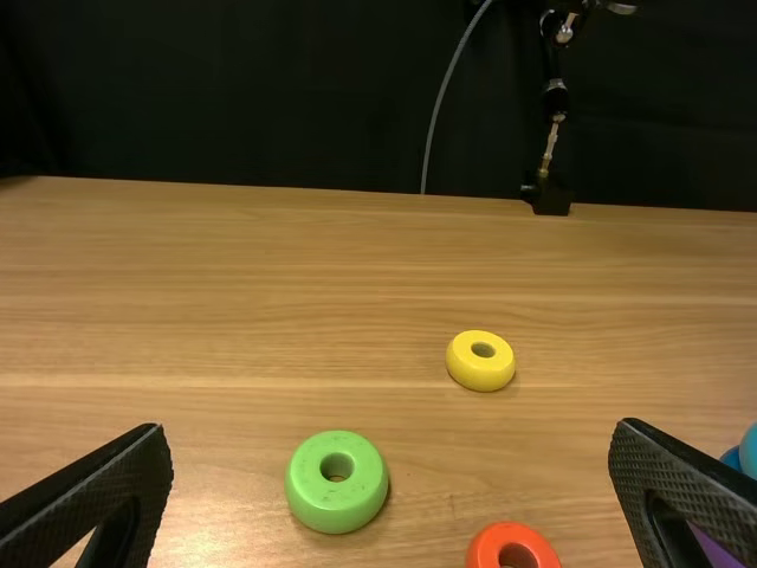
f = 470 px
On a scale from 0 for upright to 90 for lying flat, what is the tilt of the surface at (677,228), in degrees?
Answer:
90
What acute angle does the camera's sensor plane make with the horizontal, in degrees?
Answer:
58
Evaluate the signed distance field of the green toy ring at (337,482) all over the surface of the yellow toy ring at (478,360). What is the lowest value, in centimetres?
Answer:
9.0
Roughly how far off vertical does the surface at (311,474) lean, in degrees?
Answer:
88
